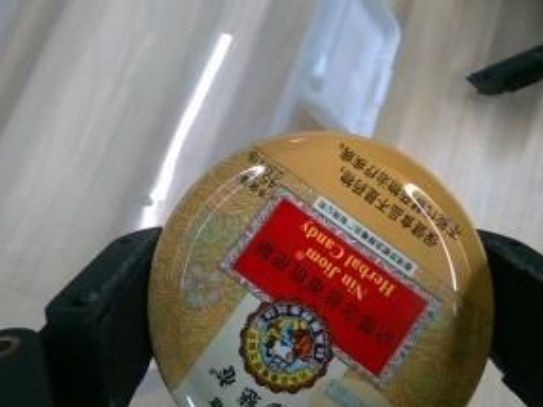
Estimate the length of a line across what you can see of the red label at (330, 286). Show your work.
Actual size ≈ 3.4 cm
Edge pixels: (257, 231), (402, 340)
Size in the image = √((402 − 257)² + (340 − 231)²) = 181 px
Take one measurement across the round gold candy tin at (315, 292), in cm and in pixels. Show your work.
Actual size ≈ 6.7 cm
Edge pixels: (150, 292), (490, 292)
Size in the image = 490 − 150 = 340 px
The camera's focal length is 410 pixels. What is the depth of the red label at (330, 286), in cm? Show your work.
Depth = focal length × actual size / size in the image = 410 × 3.4 / 181 = 7.7 cm
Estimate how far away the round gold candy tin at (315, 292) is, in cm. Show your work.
Depth = focal length × actual size / size in the image = 410 × 6.7 / 340 = 8.1 cm
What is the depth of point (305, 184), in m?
0.080
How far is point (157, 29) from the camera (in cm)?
27.0
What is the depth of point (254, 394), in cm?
7.8
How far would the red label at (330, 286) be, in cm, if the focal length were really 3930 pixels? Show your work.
Depth = focal length × actual size / size in the image = 3930 × 3.4 / 181 = 73.8 cm
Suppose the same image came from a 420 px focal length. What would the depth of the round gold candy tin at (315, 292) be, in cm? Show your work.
Depth = focal length × actual size / size in the image = 420 × 6.7 / 340 = 8.3 cm
